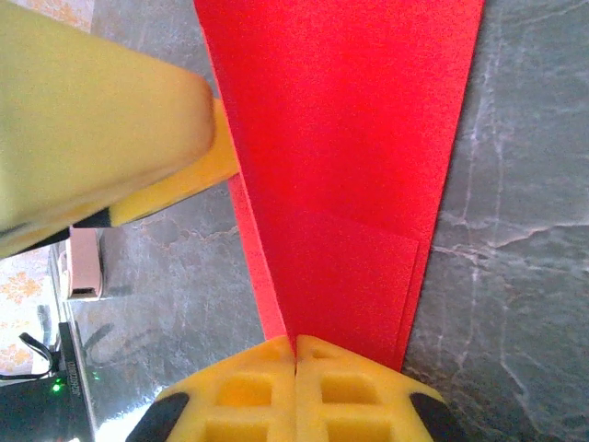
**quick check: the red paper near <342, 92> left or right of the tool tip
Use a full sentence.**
To bring the tool in line with the red paper near <342, 92>, nudge it right.

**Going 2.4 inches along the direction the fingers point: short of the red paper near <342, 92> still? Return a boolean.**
False

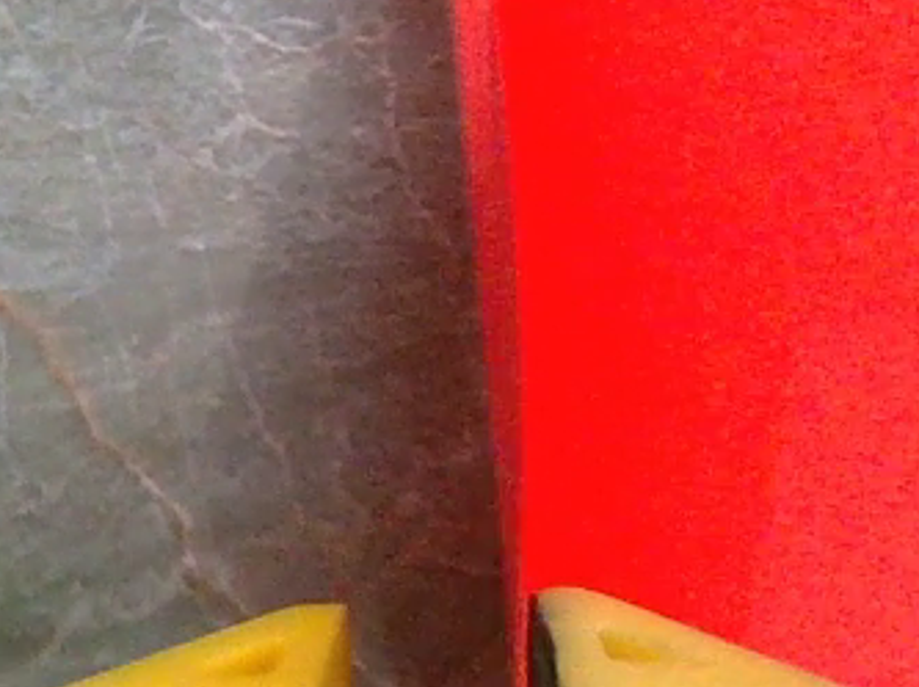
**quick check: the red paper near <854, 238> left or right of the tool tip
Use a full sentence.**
To bring the tool in line with the red paper near <854, 238>, nudge it right.

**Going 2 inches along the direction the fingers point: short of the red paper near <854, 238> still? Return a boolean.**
True

